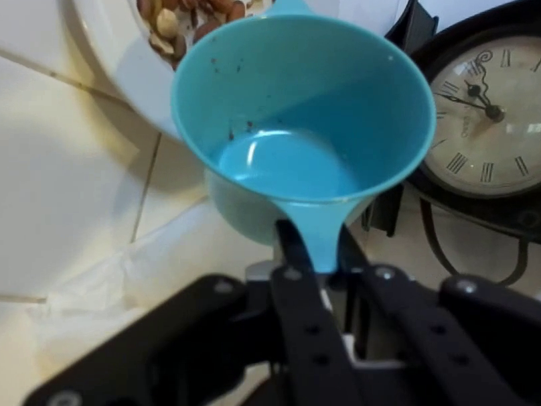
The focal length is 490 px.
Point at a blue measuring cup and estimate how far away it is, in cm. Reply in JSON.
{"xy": [296, 110], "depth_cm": 21.7}
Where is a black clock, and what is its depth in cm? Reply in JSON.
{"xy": [511, 116], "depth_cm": 36.1}
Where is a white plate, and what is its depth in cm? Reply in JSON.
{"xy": [99, 30], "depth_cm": 24.0}
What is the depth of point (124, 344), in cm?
10.0
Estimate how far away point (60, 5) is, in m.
0.25
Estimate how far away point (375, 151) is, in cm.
20.0
